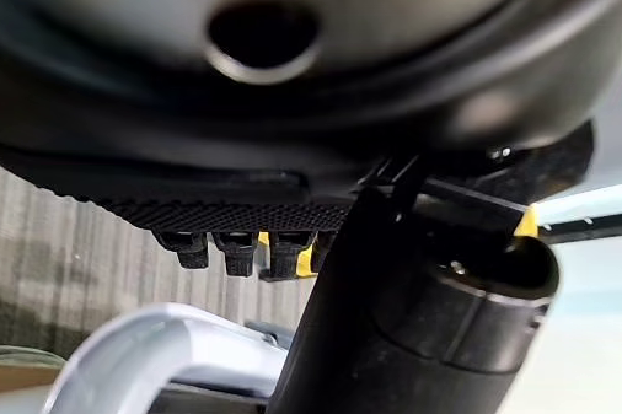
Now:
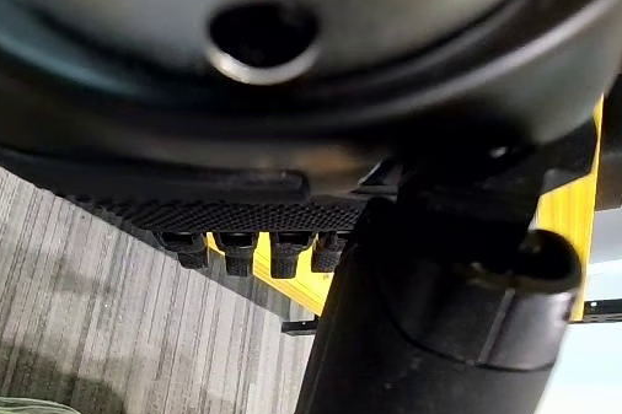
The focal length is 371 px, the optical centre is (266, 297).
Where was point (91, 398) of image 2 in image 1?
[73, 345]
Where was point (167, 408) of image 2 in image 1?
hidden
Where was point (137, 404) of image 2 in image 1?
hidden
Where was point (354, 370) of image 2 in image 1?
on the gripper
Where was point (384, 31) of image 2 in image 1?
on the gripper
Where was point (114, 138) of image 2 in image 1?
on the gripper
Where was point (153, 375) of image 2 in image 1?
hidden
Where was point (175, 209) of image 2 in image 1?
on the gripper
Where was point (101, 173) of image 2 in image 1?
on the gripper
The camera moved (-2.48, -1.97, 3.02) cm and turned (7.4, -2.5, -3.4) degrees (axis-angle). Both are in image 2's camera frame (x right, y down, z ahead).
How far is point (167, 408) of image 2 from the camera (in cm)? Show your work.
Same point in image 1: hidden, so can't triangulate
Depth ≈ 76.5 cm
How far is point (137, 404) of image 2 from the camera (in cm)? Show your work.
Same point in image 1: hidden, so can't triangulate
Depth ≈ 71.5 cm
